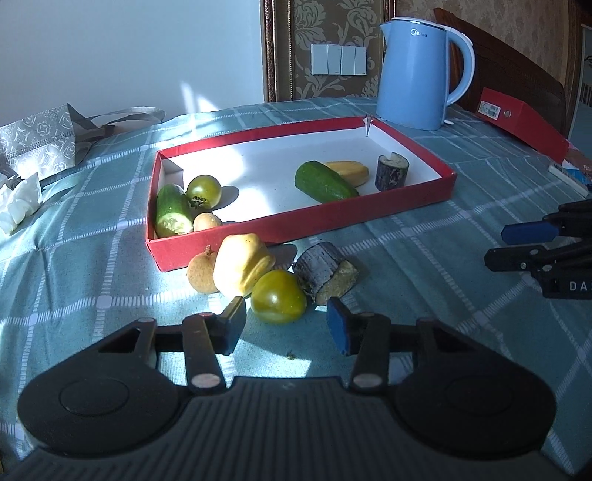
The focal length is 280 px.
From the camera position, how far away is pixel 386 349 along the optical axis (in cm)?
7.3

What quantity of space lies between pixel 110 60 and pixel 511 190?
902mm

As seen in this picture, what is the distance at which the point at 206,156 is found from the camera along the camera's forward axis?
34.0 cm

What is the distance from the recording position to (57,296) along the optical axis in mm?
176

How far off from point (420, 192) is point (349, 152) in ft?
0.447

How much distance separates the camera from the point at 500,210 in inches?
10.64

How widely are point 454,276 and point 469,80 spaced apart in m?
0.469

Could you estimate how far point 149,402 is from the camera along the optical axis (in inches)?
1.96

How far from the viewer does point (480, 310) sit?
170 mm

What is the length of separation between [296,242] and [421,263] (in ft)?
0.356

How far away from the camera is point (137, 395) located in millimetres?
51

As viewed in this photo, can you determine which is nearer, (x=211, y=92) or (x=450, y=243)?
(x=450, y=243)

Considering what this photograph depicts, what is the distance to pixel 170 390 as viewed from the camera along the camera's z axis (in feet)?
0.180

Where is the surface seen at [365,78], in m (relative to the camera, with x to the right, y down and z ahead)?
(0.230, -0.462, 0.697)

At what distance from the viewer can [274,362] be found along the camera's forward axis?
5.98 inches

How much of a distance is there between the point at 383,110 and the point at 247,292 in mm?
501

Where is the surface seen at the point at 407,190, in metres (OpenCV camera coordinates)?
(0.113, -0.042, 0.240)

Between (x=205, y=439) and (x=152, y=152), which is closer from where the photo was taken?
(x=205, y=439)

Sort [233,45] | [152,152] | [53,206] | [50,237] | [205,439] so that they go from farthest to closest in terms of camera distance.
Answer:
[233,45] > [152,152] > [53,206] > [50,237] > [205,439]

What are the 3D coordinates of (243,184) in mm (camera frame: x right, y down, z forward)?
(-48, -55, 298)

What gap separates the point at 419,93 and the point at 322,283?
47.8 cm

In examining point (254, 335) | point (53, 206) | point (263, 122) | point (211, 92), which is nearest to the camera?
point (254, 335)

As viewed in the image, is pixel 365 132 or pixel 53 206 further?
pixel 365 132
